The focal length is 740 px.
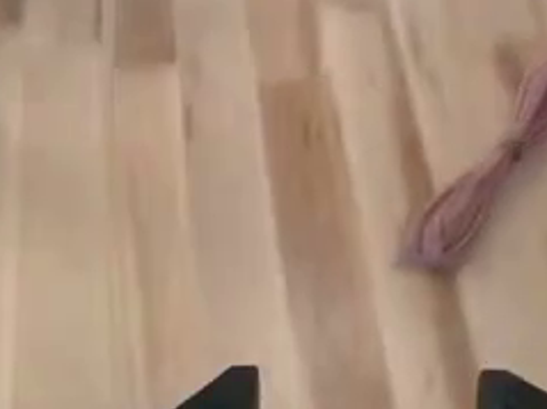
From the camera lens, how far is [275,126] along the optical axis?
17.08 inches

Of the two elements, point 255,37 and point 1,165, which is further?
point 255,37

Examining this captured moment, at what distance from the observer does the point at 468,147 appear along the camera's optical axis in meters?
0.422

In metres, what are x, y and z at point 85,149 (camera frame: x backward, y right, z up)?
(-0.428, -0.105, 0.030)

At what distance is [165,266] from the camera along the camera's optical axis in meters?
0.388

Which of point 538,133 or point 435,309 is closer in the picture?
point 435,309

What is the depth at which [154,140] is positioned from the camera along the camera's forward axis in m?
0.431

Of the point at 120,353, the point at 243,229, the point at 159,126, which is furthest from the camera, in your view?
the point at 159,126

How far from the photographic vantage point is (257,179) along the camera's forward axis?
415mm

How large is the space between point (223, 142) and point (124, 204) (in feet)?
0.216

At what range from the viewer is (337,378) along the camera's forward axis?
352 mm

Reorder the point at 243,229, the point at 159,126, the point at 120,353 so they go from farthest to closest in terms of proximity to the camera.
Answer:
the point at 159,126 → the point at 243,229 → the point at 120,353

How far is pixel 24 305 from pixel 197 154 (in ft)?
0.409

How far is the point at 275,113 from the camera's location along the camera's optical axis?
43.9 cm

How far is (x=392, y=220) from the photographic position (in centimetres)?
39.9

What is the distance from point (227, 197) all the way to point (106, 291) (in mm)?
82

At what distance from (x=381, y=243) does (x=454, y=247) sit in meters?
0.038

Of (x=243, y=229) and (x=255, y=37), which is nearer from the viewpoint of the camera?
(x=243, y=229)

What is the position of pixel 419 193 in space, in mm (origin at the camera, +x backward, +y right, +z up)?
(-407, 81, 6)

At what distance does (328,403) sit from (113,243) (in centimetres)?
14.2

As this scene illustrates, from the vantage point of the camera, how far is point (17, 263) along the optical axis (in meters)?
0.391

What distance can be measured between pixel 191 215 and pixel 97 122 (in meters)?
0.086

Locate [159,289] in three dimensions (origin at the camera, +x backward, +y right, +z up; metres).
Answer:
(-0.381, -0.058, -0.044)
